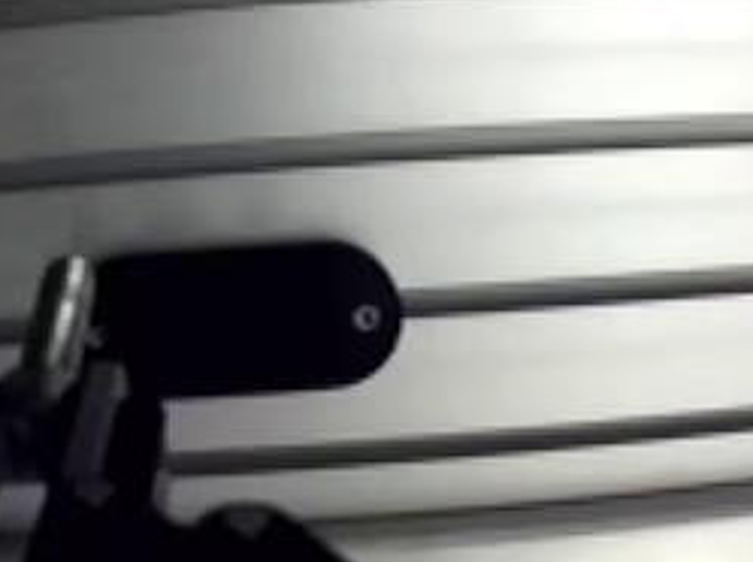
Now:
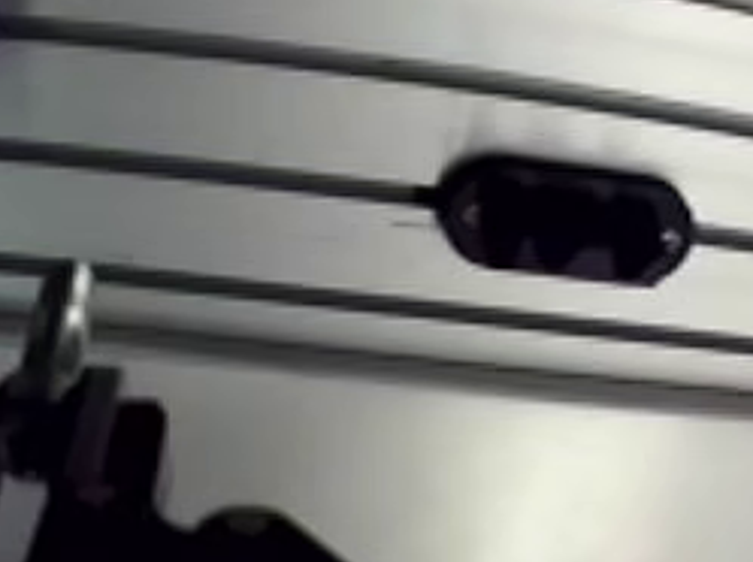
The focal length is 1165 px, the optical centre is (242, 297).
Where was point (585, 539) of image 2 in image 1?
out of view
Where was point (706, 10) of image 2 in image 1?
[324, 9]
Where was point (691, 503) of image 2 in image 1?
out of view
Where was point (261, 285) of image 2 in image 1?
out of view
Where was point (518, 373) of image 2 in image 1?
hidden
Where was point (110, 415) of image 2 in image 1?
on the gripper
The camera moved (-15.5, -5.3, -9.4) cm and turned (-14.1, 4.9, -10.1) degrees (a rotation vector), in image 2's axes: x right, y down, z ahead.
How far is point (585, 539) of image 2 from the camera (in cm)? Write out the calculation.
Match in image 1: out of view, so can't triangulate
Depth by eye ≈ 52.3 cm
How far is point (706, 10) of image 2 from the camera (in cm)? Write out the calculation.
Match in image 1: (324, 9)
Lens distortion: too large to triangulate
Depth by eye ≈ 40.0 cm
